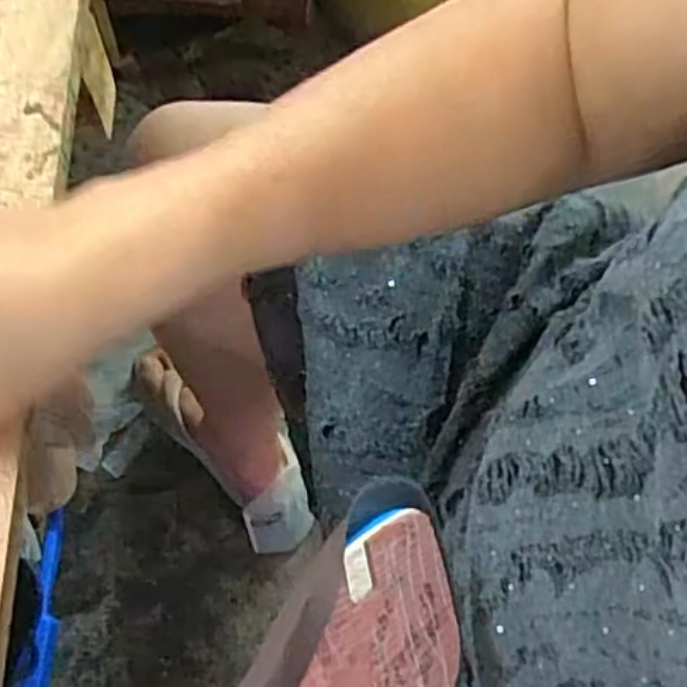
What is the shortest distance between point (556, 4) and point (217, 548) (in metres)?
0.784

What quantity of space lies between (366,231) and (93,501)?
0.753 m

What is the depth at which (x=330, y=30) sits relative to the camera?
1.255 m

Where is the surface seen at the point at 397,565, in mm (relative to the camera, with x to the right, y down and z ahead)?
(18, 73, 263)

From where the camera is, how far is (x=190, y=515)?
0.997 metres

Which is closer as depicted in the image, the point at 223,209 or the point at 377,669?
the point at 377,669

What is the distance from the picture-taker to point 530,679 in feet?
0.924

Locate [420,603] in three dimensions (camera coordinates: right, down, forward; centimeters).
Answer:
(2.6, 8.9, 27.3)

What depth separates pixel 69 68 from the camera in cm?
38.5

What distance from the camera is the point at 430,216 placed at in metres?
0.364

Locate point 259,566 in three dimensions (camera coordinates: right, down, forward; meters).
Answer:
(-0.104, 0.276, 0.985)

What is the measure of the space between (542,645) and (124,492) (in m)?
0.790

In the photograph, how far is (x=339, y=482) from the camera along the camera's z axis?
0.471 metres

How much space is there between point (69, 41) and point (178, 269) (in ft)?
0.495

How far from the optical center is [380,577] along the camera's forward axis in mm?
252

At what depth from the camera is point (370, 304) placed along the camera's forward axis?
496mm

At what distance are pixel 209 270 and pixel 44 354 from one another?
6.6cm

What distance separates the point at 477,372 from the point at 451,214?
3.73 inches

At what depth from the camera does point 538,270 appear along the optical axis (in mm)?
454
